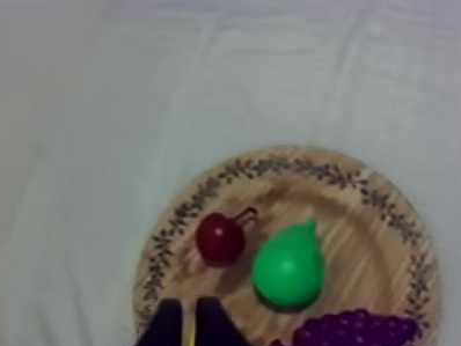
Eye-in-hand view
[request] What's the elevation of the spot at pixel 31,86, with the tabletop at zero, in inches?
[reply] 2.6
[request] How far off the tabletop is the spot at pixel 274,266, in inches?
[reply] 2.3
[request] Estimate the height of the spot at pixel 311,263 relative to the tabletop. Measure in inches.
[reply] 1.9
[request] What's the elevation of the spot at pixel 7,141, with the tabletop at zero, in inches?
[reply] 2.6
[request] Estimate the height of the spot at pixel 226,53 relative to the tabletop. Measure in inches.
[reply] 0.0
